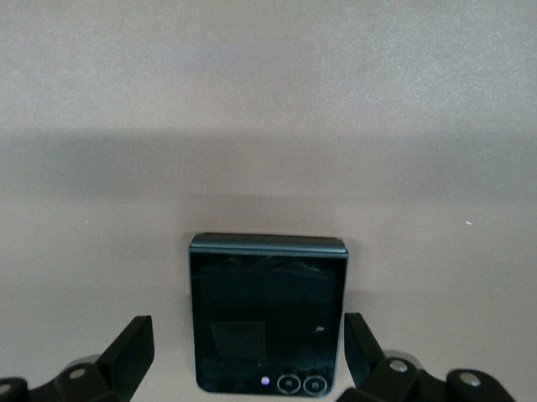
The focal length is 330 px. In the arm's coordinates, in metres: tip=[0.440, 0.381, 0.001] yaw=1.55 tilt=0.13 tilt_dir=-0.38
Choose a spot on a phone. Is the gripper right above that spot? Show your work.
Phone: at (268, 315)
Going straight down, the gripper lands at: (249, 320)
Error right in the picture ≈ 0.010 m
Error up in the picture ≈ 0.011 m
Picture right, in the arm's axes = (cos(yaw), sin(yaw)) = (cos(1.55), sin(1.55)) = (0.021, 1.000)
Picture up, in the arm's axes = (-sin(yaw), cos(yaw)) = (-1.000, 0.021)
Move = error right × picture right + error up × picture up = 0.010 × (0.021, 1.000) + 0.011 × (-1.000, 0.021) = (-0.011, 0.010) m
New position = tip + move = (0.440, 0.381) + (-0.011, 0.010) = (0.429, 0.391) m
Length of the move = √((-0.011)² + 0.010²) = 0.015 m
Lined up (within 0.02 m)? 0.015 < 0.02, so yes
